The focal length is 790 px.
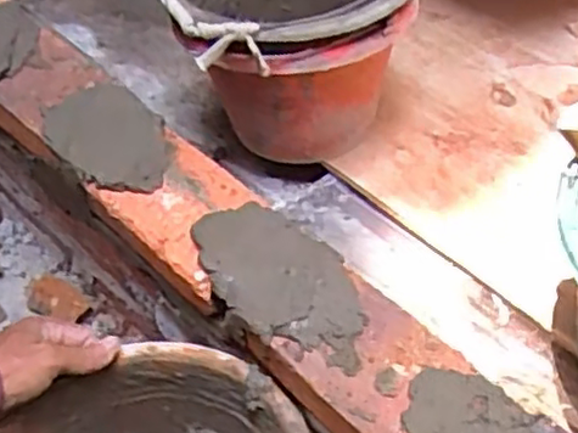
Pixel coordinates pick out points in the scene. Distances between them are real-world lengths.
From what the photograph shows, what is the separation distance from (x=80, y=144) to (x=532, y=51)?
1.810 ft

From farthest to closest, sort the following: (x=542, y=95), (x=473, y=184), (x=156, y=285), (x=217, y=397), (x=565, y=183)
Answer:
(x=542, y=95)
(x=473, y=184)
(x=156, y=285)
(x=217, y=397)
(x=565, y=183)

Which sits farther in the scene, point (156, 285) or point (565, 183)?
point (156, 285)

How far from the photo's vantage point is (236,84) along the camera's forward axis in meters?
0.763

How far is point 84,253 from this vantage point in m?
0.886

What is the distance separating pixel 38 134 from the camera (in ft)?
2.431

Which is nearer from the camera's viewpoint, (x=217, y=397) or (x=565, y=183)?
(x=565, y=183)

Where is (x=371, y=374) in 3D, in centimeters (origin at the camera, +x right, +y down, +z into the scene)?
(6.0, 11.5, 56.7)

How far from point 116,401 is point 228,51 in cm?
30.8

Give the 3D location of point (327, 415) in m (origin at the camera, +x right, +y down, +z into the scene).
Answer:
(0.029, 0.146, 0.573)

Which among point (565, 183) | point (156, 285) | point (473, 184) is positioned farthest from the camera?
point (473, 184)

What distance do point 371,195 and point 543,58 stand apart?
1.021 feet

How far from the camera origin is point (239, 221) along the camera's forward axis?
25.58 inches

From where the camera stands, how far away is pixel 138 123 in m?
0.736

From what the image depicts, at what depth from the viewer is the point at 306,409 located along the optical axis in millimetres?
596

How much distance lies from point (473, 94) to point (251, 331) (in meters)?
0.464

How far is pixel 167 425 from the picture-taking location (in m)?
0.670

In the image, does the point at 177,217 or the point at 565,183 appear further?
the point at 177,217

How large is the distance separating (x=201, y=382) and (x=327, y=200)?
27.9 centimetres

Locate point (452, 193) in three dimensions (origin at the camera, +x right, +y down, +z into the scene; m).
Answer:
(0.171, -0.024, 0.815)

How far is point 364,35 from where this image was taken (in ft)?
2.317

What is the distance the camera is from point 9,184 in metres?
0.956

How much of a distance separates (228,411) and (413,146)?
37.5 cm
